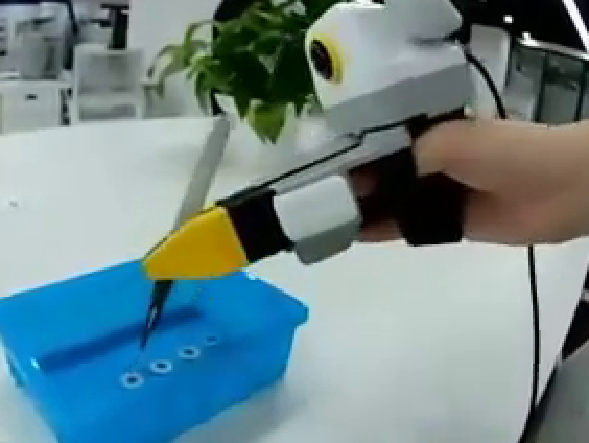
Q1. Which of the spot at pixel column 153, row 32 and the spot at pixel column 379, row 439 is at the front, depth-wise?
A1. The spot at pixel column 379, row 439

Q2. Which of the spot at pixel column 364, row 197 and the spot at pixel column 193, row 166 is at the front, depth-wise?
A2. The spot at pixel column 364, row 197

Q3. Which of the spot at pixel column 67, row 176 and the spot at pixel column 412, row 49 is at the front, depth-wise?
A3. The spot at pixel column 412, row 49

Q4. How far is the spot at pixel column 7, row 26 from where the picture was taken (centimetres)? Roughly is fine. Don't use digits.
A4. Three hundred ninety-seven centimetres

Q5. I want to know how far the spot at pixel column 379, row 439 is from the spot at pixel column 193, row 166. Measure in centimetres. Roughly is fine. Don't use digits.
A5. Sixty-three centimetres

